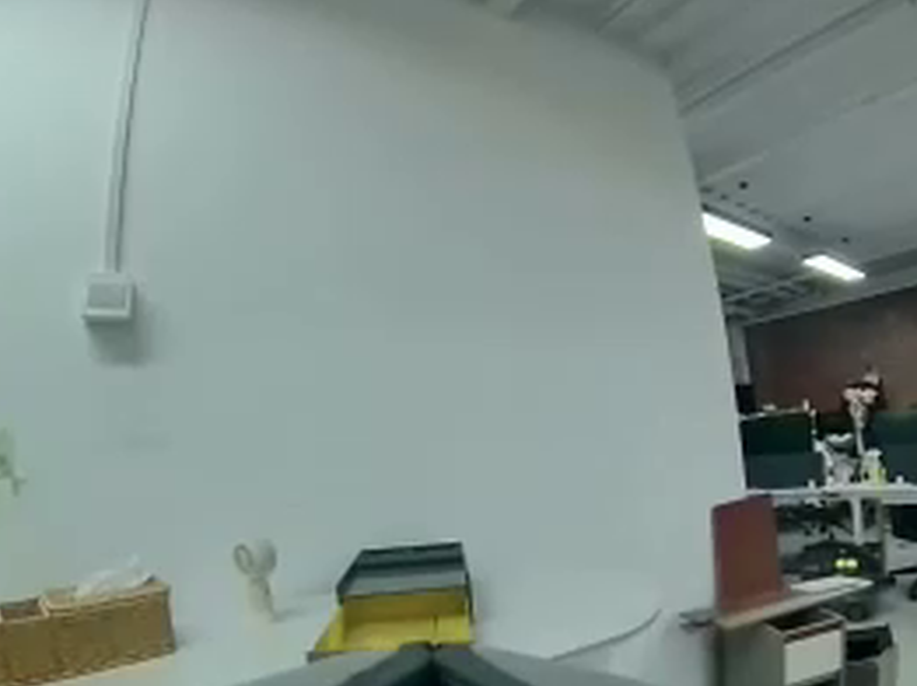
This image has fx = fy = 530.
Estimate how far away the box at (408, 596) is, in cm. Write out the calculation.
True size ≈ 20.6 cm
Opposite edges: (336, 603), (469, 591)
Size in the image = √((469 - 336)² + (603 - 591)²) = 134 px
Depth = focal length · true size / size in the image = 530 · 20.6 / 134 = 81.5 cm
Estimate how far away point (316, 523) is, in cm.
105.0
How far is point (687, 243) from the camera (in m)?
1.872
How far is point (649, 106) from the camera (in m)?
1.919
